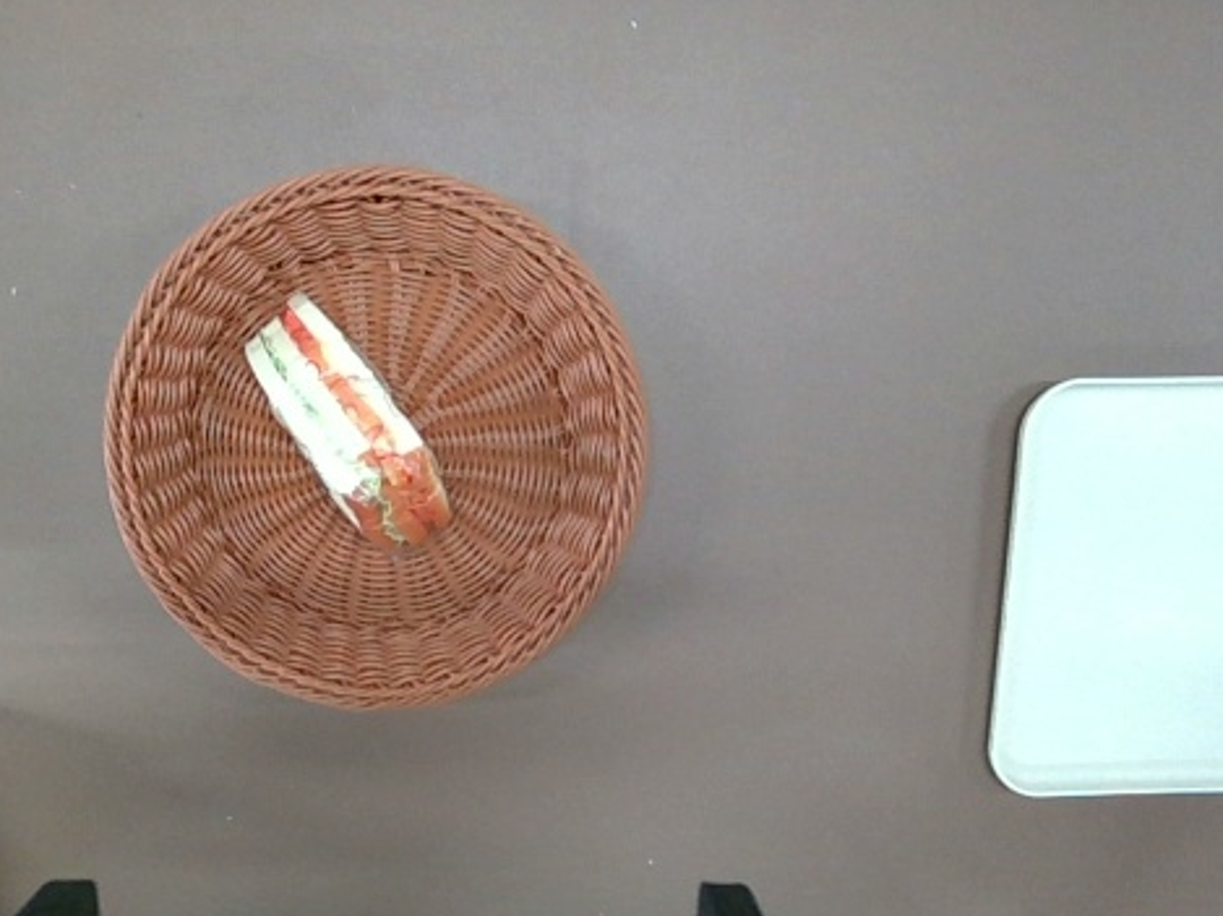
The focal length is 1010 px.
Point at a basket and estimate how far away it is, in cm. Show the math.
Pixel: (202, 575)
Edges: (105, 438), (645, 438)
Apparent span = 645 - 105 = 540 px
Real span ≈ 29.1 cm
Depth = focal length * real span / apparent span = 1010 * 29.1 / 540 = 54.4 cm
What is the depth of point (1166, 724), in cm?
64.8
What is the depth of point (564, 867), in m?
0.66
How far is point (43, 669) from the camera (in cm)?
62.7
